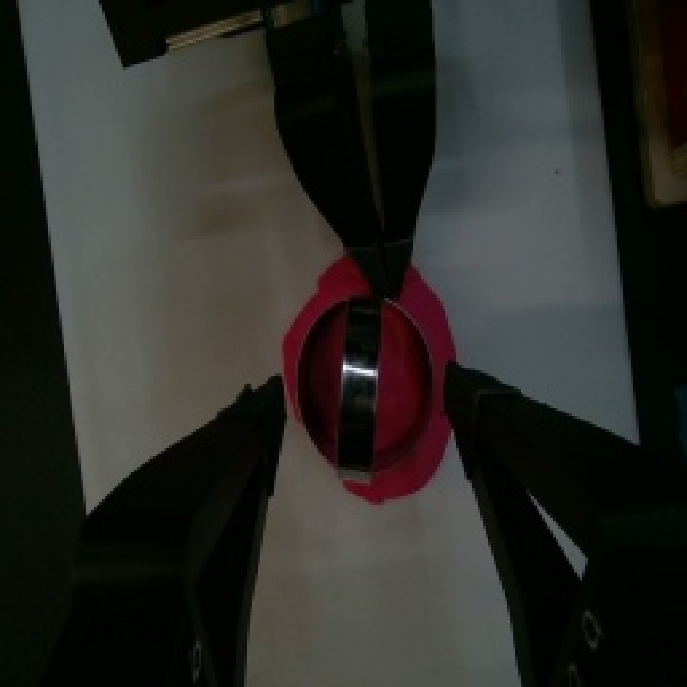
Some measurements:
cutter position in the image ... (363, 390)
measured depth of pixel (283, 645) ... 209 millimetres
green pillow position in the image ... not found
